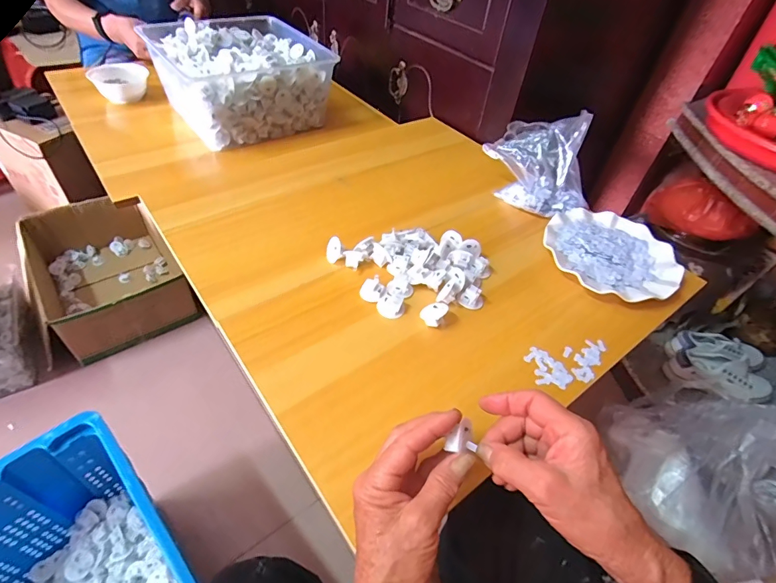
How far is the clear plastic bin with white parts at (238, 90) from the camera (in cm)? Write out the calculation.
Edge pixels: (151, 58), (339, 58)
Real size ≈ 39.3 cm
Apparent size = 339 - 151 = 188 px
Focal length ≈ 410 px
Distance = focal length · real size / apparent size = 410 · 39.3 / 188 = 85.7 cm
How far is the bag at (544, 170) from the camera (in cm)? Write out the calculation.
Edge pixels: (482, 147), (581, 147)
Real size ≈ 15.7 cm
Apparent size = 581 - 482 = 99 px
Distance = focal length · real size / apparent size = 410 · 15.7 / 99 = 65.0 cm
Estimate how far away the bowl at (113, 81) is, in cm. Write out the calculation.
Edge pixels: (85, 76), (149, 73)
Real size ≈ 13.8 cm
Apparent size = √((149 - 85)² + (76 - 73)²) = 64 px
Distance = focal length · real size / apparent size = 410 · 13.8 / 64 = 88.4 cm
